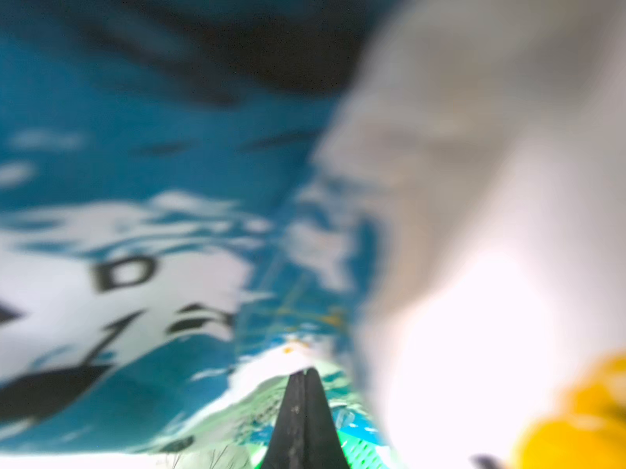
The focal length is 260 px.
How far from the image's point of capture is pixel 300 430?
0.220ft

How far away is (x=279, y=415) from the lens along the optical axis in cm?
7.2

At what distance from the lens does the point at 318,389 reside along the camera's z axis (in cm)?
8.4

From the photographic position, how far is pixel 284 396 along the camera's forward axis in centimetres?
7.9

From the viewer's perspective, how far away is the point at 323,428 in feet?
0.22

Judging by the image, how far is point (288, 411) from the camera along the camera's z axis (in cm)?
7.3
